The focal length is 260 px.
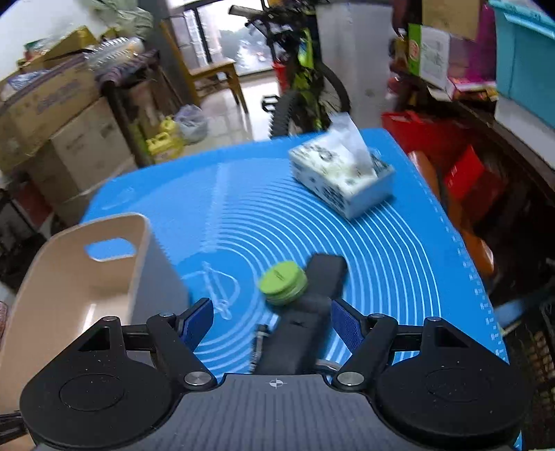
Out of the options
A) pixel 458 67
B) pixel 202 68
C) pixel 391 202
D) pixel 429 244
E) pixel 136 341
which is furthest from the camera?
pixel 202 68

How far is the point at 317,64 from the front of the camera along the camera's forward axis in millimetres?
1043

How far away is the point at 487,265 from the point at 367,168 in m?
0.515

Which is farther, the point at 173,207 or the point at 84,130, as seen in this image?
the point at 84,130

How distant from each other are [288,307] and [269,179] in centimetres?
24.3

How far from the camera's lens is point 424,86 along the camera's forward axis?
2.290ft

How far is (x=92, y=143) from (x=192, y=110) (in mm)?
940

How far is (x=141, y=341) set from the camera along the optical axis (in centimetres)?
8.1

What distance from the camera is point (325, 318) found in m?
0.231

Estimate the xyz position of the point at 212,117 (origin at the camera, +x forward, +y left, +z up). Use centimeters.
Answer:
(192.4, 54.1, 105.8)

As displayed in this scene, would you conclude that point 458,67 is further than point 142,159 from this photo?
No

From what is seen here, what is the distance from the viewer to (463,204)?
640 millimetres

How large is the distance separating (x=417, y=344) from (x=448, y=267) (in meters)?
0.237

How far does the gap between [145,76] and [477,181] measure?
1790 mm

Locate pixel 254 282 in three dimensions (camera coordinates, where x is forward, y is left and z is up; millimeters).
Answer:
(299, 26, -45)

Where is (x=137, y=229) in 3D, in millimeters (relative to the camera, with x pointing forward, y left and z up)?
(240, 144, 16)

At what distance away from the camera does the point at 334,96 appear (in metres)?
1.229

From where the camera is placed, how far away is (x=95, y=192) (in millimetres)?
818

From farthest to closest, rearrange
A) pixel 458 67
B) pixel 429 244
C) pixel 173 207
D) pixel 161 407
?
1. pixel 458 67
2. pixel 173 207
3. pixel 429 244
4. pixel 161 407

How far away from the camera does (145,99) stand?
1223 millimetres

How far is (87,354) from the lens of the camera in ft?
0.186

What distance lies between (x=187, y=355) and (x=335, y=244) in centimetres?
26.8

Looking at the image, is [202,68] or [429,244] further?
[202,68]
